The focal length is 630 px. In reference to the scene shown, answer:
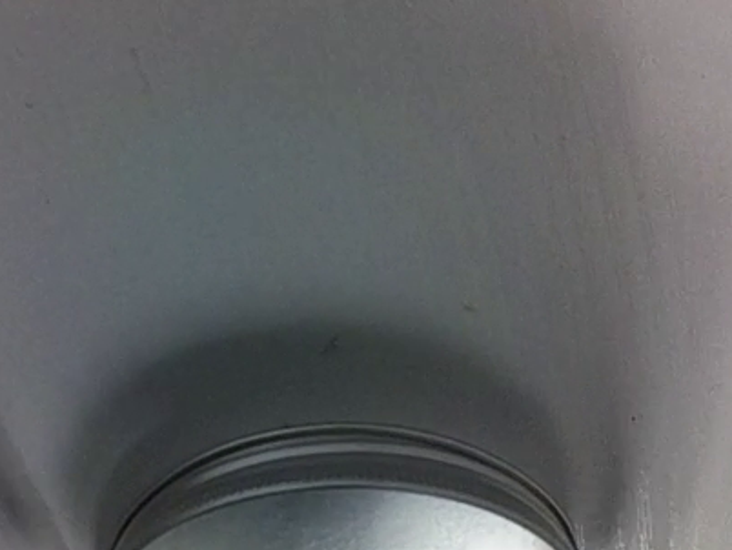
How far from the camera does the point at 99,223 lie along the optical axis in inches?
2.94

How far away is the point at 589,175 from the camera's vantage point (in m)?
0.077

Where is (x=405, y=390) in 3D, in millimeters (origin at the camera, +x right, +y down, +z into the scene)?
(5, 16, 85)

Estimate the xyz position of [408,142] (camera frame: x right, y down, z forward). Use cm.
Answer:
(0.5, -1.6, 7.4)

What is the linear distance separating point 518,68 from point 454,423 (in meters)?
0.049

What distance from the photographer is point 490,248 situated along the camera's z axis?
79 mm

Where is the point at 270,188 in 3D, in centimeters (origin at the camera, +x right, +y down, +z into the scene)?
(-1.2, -1.1, 7.5)

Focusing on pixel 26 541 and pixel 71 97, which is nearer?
pixel 71 97

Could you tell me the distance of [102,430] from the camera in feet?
0.278

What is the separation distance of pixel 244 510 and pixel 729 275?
0.077 meters

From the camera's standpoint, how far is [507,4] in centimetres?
6.9

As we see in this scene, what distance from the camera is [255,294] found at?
0.260ft

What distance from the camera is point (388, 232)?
0.078 meters

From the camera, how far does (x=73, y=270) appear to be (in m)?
0.076

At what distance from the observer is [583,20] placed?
7.0cm

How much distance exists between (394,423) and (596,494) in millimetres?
38

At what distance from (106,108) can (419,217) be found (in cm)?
4.1

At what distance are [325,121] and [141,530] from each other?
0.064m

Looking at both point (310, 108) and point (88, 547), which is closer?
point (310, 108)

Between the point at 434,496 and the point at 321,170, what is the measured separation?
44mm
